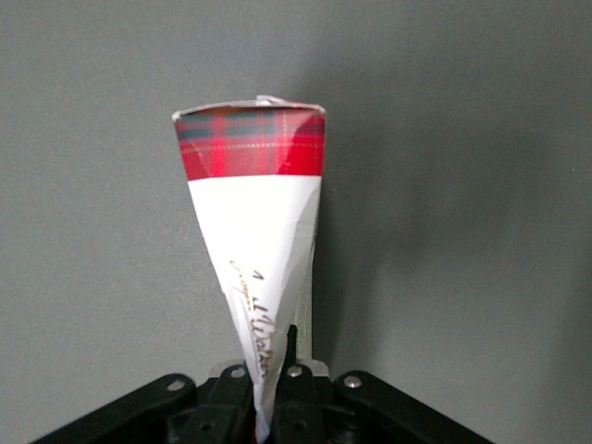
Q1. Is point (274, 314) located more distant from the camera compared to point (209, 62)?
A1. no

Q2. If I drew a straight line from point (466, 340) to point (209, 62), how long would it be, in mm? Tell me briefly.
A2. Just about 211 millimetres.

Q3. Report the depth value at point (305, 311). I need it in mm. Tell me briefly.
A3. Its depth is about 204 millimetres.

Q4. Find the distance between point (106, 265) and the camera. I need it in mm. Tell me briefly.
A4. Somewhere near 211 millimetres.

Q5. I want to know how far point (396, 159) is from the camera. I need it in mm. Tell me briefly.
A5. I'd say 192 millimetres.

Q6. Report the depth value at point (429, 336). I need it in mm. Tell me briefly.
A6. Close to 207 millimetres.

